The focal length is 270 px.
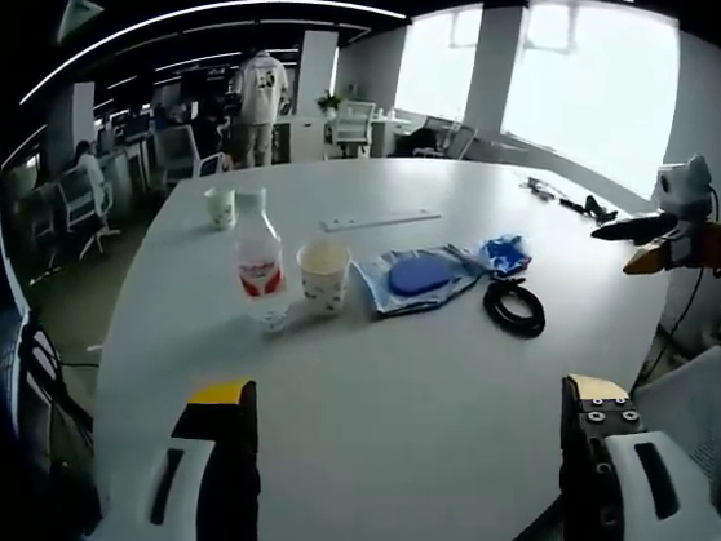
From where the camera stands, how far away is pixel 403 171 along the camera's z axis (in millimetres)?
978

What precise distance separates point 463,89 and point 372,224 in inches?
130.32

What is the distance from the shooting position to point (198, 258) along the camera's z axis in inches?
17.88

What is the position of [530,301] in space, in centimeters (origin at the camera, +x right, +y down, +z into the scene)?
(28.0, 5.3, 38.8)

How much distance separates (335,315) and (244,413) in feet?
0.93

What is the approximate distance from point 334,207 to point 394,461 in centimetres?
56.8

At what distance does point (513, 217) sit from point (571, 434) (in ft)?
2.56

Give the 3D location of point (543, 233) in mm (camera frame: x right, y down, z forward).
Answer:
(511, -107, 641)

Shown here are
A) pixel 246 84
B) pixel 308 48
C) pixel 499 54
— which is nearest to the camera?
pixel 246 84

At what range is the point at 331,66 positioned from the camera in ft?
15.04

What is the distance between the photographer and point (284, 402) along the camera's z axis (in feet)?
0.84

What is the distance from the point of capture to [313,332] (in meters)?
0.34

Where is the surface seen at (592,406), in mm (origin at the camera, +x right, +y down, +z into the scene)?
(82, 51, 63)

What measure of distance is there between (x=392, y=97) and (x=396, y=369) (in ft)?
15.97

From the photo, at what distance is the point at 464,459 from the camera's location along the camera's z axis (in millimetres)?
204

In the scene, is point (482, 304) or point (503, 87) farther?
point (503, 87)

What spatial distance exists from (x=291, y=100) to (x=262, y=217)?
6.02 metres

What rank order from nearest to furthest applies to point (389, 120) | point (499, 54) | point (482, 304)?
1. point (482, 304)
2. point (499, 54)
3. point (389, 120)

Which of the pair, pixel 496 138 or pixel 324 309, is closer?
pixel 324 309

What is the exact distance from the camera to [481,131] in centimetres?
264.6

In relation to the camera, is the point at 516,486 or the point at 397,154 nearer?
the point at 516,486

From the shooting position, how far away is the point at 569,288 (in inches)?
16.98

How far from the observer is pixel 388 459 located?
0.21 meters
